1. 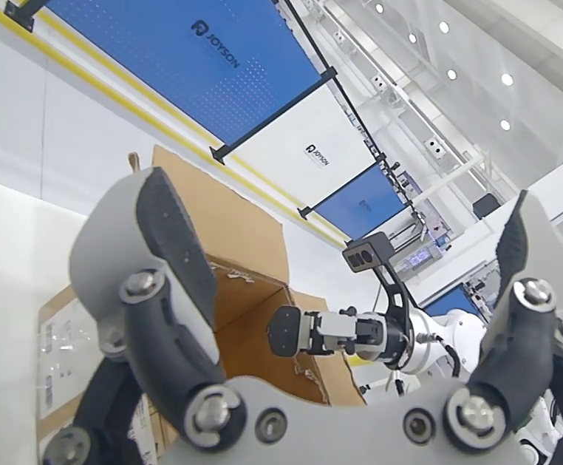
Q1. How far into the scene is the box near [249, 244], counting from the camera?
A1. Approximately 1.9 feet.

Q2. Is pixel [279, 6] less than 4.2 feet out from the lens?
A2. No.

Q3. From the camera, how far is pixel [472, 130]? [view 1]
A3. Approximately 20.7 feet.

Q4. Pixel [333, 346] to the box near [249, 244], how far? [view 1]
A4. Approximately 0.7 feet.

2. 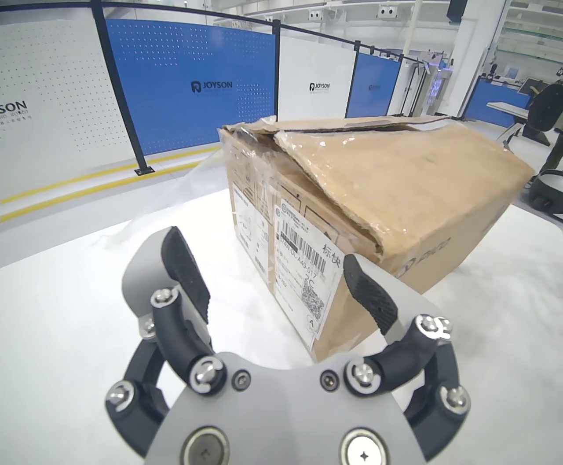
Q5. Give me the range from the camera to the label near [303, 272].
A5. Approximately 0.6 feet.

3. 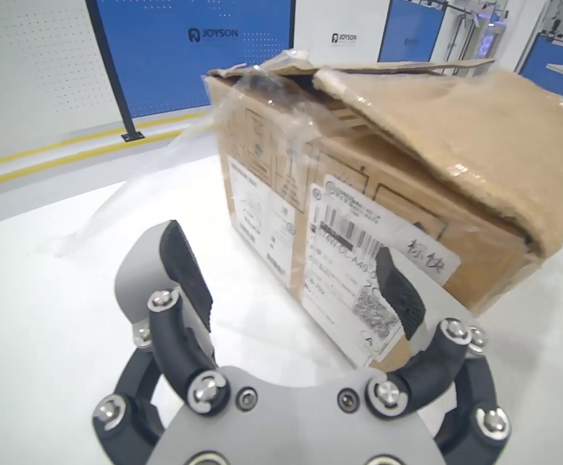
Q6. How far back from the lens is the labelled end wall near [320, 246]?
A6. Approximately 0.5 feet.

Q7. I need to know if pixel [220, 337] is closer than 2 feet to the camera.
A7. Yes.

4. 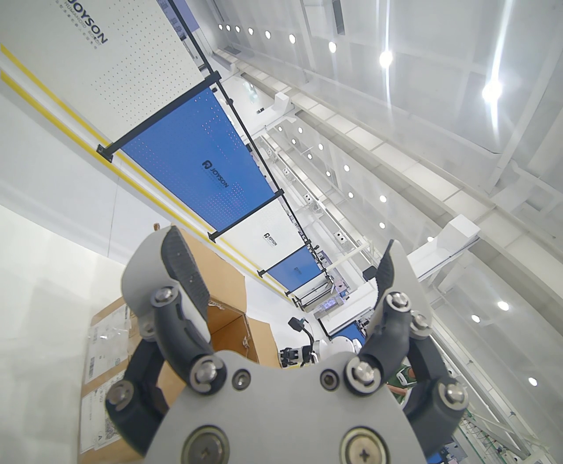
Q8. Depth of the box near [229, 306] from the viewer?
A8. Approximately 1.8 feet.

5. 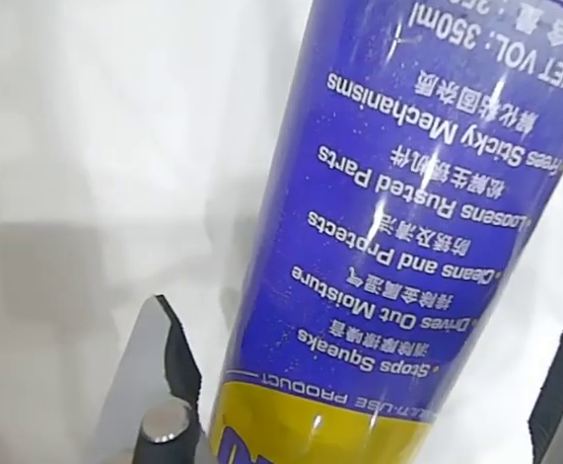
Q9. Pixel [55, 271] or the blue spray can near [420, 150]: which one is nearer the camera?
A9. The blue spray can near [420, 150].

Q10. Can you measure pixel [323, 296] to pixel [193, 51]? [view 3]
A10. Approximately 7.2 feet.

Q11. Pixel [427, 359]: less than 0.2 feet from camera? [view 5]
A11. No.

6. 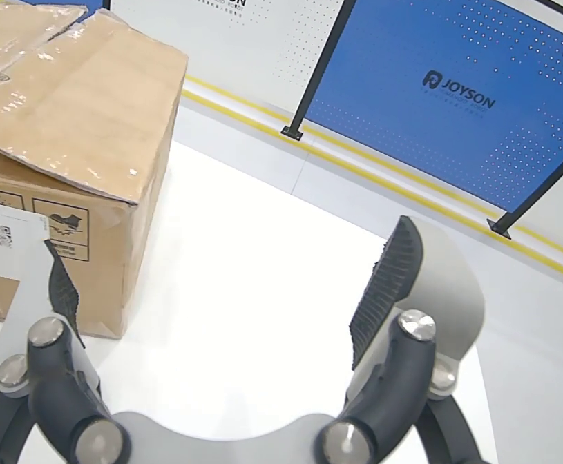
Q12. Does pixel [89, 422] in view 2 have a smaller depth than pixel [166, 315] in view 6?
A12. Yes.

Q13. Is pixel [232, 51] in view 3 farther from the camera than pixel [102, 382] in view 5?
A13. Yes.

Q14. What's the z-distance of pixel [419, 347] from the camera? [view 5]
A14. Approximately 0.4 feet.

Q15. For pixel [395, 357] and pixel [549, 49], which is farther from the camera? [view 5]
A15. Pixel [395, 357].

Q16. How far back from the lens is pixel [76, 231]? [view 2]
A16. Approximately 4.0 feet.

